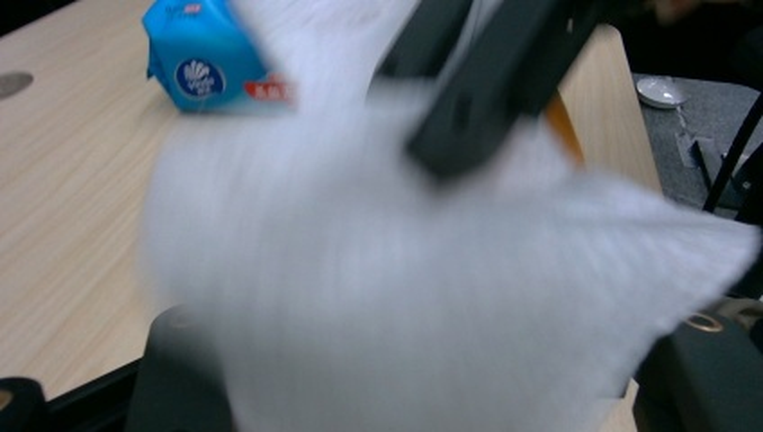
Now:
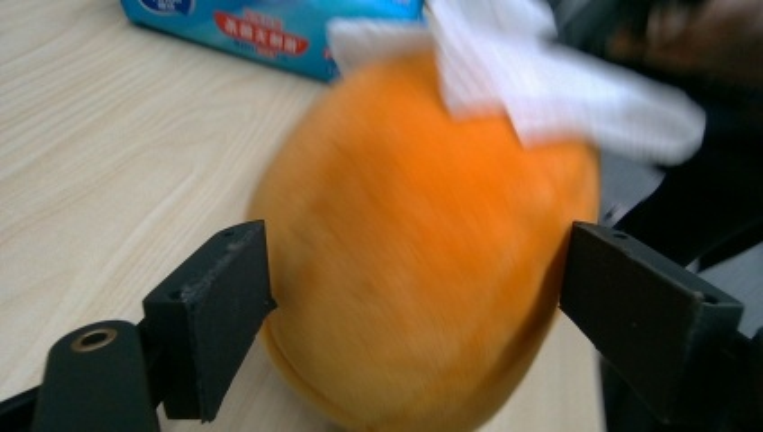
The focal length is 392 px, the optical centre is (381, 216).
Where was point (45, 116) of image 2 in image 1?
[125, 215]
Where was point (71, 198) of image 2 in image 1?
[150, 285]
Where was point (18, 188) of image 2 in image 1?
[112, 284]
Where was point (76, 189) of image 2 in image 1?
[154, 276]
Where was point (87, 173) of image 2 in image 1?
[160, 259]
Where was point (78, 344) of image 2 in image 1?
on the gripper
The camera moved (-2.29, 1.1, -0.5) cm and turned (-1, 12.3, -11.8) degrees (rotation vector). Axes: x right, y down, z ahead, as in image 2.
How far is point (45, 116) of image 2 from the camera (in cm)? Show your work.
Match in image 1: (125, 215)
Lens distortion: small
Without the rotation = (125, 215) rotated by (1, -12.3, 11.8) degrees = (-9, 135)
Shift in x = -9 - 45 = -54 px
Pixels from centre = -9 - 381 = -390 px
Depth = (focal length * move right - pixels from centre * move ahead) / shift = (392 * (-2.29) - (-390) * (-0.5)) / (-54) = (-897.68 - 195) / (-54) = -1092.68 / (-54) = 20.2 cm
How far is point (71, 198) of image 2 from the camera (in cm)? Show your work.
Match in image 1: (150, 285)
Lens distortion: small
Without the rotation = (150, 285) rotated by (1, -12.3, 11.8) degrees = (8, 223)
Shift in x = 8 - 71 = -63 px
Pixels from centre = 8 - 381 = -373 px
Depth = (focal length * move right - pixels from centre * move ahead) / shift = (392 * (-2.29) - (-373) * (-0.5)) / (-63) = (-897.68 - 186.5) / (-63) = -1084.18 / (-63) = 17.2 cm
